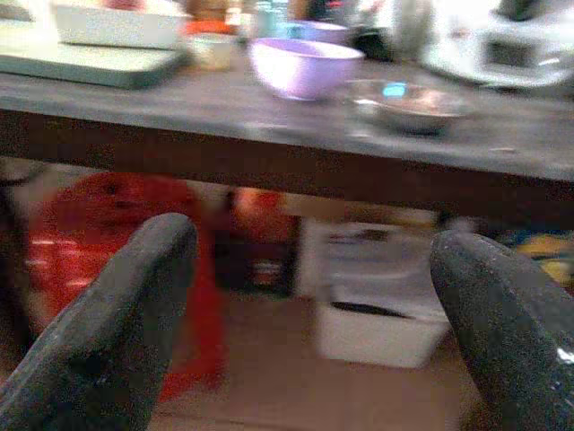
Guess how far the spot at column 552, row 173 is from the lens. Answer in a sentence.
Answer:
It's roughly 16.5 inches from the lens.
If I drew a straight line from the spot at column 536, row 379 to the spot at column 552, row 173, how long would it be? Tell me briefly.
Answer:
About 17.7 inches apart.
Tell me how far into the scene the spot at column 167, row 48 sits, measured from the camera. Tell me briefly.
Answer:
About 23.3 inches.
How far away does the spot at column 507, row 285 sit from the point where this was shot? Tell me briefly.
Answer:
About 2.9 inches.
